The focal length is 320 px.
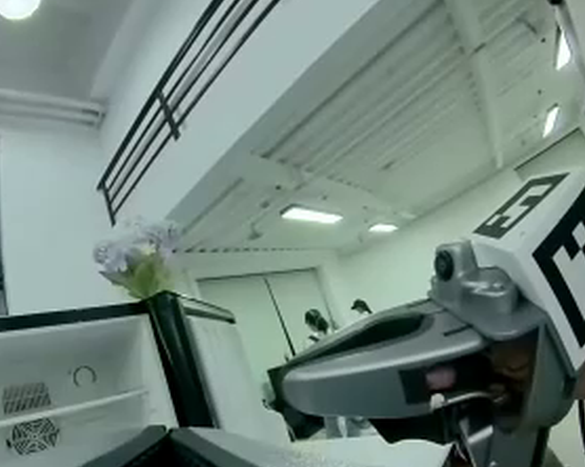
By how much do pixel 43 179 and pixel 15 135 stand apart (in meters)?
0.80

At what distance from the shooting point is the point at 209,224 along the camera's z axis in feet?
11.14

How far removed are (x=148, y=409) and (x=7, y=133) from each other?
4356mm

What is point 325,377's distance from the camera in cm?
15.0

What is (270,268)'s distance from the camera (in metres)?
5.39

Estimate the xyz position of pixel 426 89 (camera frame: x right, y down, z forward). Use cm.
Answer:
(124.5, -127.8, 291.1)

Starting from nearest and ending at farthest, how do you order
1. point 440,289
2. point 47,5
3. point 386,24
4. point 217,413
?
1. point 440,289
2. point 217,413
3. point 386,24
4. point 47,5

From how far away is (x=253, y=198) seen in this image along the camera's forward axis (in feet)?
10.92

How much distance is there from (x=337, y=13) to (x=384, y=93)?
988 millimetres

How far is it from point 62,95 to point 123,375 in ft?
15.78

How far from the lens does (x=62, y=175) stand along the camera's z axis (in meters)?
3.22

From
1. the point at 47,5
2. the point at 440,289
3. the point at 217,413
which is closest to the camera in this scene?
the point at 440,289

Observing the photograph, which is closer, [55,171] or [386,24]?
[386,24]

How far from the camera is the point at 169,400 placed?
0.41 m

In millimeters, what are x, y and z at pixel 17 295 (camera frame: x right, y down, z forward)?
(-2574, 552, 2224)

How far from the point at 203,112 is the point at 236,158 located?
52.3 cm

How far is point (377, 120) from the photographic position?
3.07 metres

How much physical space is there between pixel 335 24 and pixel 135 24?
2.71 m

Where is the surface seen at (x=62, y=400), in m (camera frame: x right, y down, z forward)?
(-0.411, 0.316, 0.431)

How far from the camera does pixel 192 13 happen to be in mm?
2688

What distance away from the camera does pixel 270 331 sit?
5005 mm

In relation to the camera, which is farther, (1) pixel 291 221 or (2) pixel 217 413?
(1) pixel 291 221

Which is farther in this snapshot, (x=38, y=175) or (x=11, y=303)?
(x=38, y=175)
